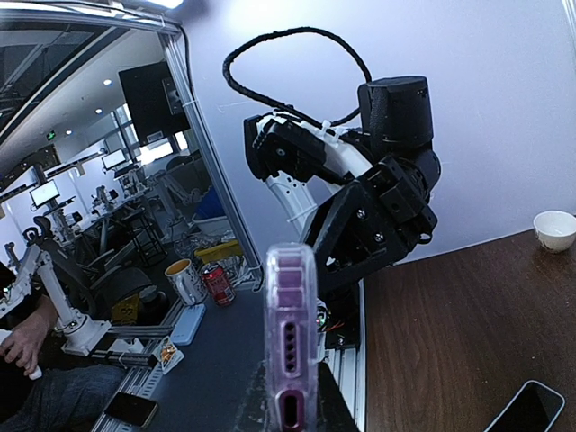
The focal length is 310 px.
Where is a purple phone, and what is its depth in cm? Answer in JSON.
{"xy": [291, 328], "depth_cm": 6.2}
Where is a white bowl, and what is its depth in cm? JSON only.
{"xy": [554, 227], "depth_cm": 53.6}
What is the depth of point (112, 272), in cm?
164.4
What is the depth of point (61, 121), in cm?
362.3
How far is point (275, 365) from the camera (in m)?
0.061
